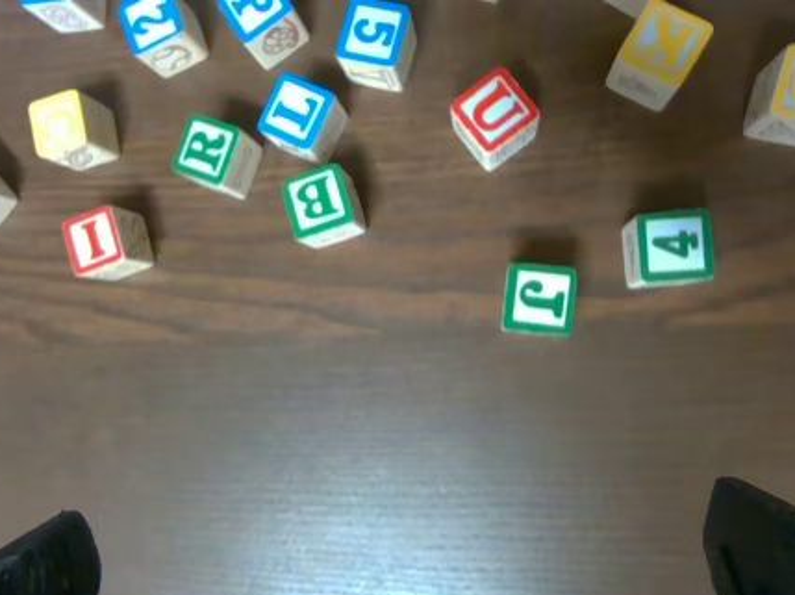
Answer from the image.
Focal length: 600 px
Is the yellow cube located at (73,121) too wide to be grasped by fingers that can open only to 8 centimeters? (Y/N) N
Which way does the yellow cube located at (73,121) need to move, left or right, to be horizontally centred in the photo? Right
